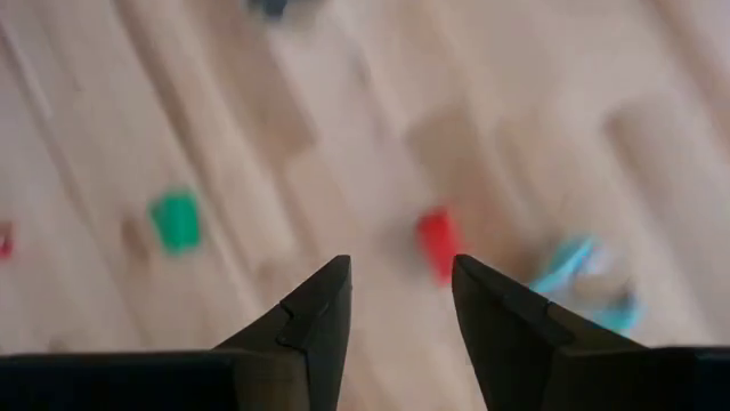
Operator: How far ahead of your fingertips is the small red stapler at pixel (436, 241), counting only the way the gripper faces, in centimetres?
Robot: 7.9 centimetres
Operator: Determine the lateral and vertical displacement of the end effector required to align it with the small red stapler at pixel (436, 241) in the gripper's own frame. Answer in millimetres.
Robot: right: 23 millimetres / down: 30 millimetres
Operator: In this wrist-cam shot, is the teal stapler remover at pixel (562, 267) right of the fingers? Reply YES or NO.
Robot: YES
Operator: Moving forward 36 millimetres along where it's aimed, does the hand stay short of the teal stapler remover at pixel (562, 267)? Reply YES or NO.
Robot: YES
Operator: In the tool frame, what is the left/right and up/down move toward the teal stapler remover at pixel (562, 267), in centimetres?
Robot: right: 8.7 centimetres / down: 4.0 centimetres
